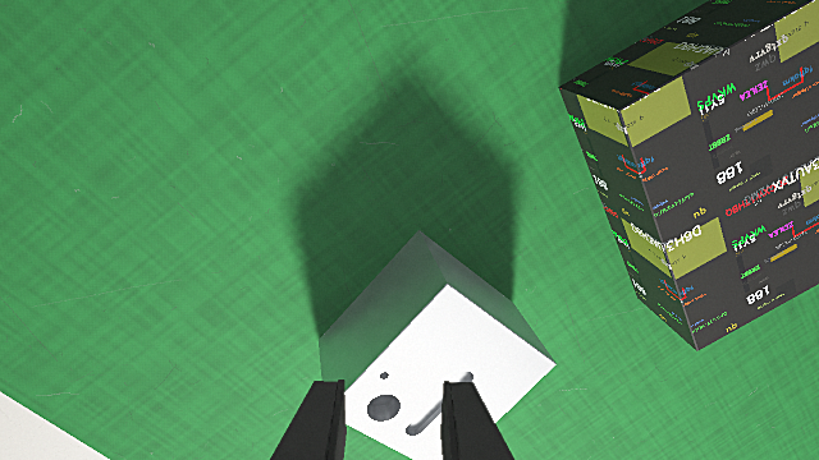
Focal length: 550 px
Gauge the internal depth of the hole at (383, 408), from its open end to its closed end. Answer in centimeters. 1.3
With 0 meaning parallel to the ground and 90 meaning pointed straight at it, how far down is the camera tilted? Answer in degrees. 63
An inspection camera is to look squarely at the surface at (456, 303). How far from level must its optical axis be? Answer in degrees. 90
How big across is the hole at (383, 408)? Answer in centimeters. 2.0
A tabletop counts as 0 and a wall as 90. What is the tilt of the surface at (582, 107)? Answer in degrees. 90
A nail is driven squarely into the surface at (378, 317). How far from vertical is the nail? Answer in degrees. 90
